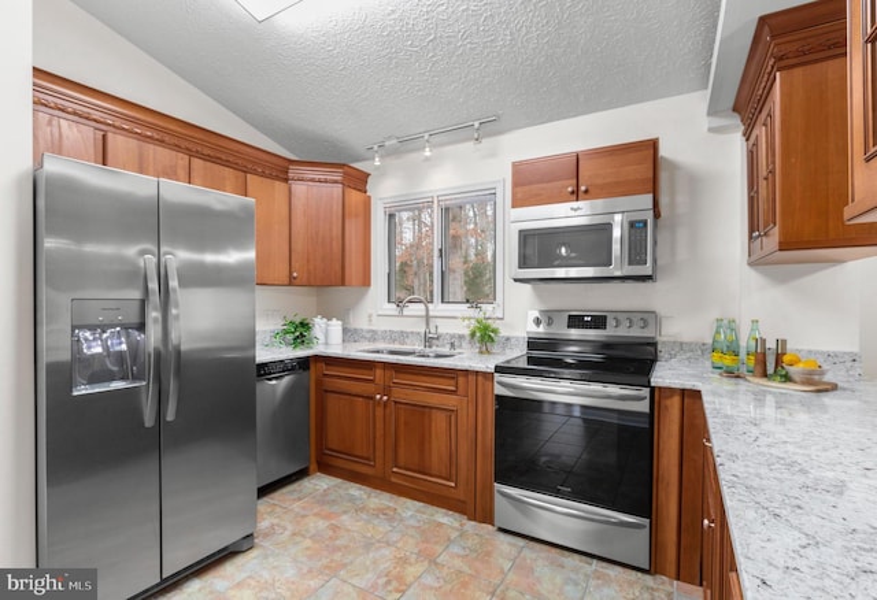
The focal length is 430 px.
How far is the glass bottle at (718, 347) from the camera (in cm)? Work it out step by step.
Edges: (719, 318), (716, 370)
Physical span: about 26.1 cm
Span in the image = sqrt((719 - 716)^2 + (370 - 318)^2) = 52 px
Distance from the camera = focal length * physical span / span in the image = 430 * 26.1 / 52 = 215.8 cm
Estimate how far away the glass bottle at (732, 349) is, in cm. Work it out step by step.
Edges: (732, 318), (731, 373)
Physical span: about 26.6 cm
Span in the image = sqrt((732 - 731)^2 + (373 - 318)^2) = 55 px
Distance from the camera = focal length * physical span / span in the image = 430 * 26.6 / 55 = 208.0 cm
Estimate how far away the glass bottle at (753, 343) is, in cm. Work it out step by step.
Edges: (757, 319), (746, 372)
Physical span: about 26.0 cm
Span in the image = sqrt((757 - 746)^2 + (372 - 319)^2) = 54 px
Distance from the camera = focal length * physical span / span in the image = 430 * 26.0 / 54 = 207.0 cm
